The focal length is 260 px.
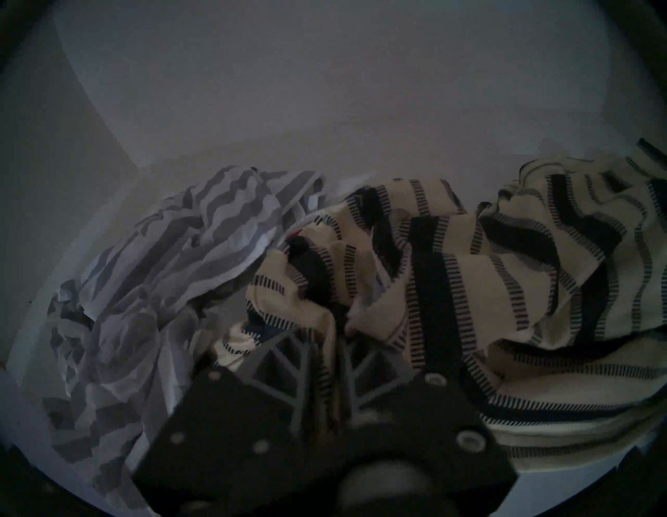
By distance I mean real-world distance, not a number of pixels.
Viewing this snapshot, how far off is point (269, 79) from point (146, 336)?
409 mm

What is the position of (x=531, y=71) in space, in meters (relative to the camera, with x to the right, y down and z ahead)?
(0.298, -0.271, 0.295)

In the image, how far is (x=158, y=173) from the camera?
1.612 ft

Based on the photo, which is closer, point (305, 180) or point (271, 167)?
point (305, 180)

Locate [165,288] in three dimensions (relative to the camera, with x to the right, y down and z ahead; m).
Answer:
(-0.113, 0.023, 0.165)

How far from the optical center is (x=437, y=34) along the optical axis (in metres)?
0.294

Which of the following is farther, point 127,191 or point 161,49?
point 127,191

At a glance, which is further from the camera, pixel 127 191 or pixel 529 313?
pixel 127 191

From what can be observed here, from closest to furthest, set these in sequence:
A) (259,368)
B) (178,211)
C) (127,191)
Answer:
1. (259,368)
2. (178,211)
3. (127,191)

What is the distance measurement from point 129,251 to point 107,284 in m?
0.032

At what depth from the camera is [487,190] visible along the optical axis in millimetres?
239

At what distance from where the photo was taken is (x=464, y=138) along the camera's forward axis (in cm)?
30.9

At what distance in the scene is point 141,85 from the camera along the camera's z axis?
396mm

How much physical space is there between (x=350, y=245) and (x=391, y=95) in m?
0.357

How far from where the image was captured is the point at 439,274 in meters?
0.098

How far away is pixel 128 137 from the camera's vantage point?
489 millimetres

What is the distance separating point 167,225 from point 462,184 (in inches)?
10.98

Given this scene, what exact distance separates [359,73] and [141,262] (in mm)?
379

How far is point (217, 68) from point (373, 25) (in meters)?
0.254

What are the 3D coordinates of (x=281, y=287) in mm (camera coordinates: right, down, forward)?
(-21, 14, 111)

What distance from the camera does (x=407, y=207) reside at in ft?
0.441

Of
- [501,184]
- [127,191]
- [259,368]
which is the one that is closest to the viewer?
[259,368]

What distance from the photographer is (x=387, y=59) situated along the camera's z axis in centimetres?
33.3
